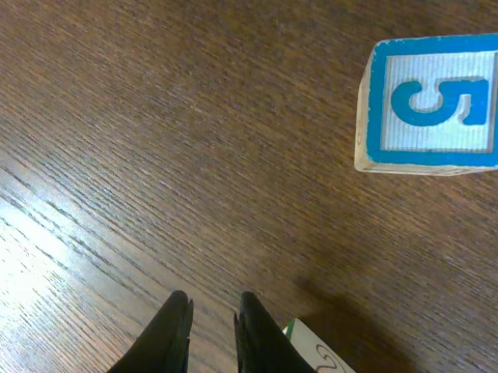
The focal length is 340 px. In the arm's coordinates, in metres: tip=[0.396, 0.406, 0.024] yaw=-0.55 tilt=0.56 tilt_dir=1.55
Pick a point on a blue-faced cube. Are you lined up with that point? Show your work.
Blue-faced cube: at (439, 93)
Where the gripper would land: (235, 284)
Error right in the image ≈ 0.056 m
Error up in the image ≈ 0.056 m
Image right, in the arm's axes = (cos(yaw), sin(yaw)) = (cos(-0.55), sin(-0.55)) = (0.853, -0.523)
Image up, in the arm's axes = (-sin(yaw), cos(yaw)) = (0.523, 0.853)
Move = error right × image right + error up × image up = 0.056 × (0.853, -0.523) + 0.056 × (0.523, 0.853) = (0.077, 0.018) m
Goal = tip + move = (0.396, 0.406) + (0.077, 0.018) = (0.473, 0.424) m
Distance to move = √(0.077² + 0.018²) = 0.079 m
Lined up (within 0.02 m)? 0.079 ≥ 0.02, so no
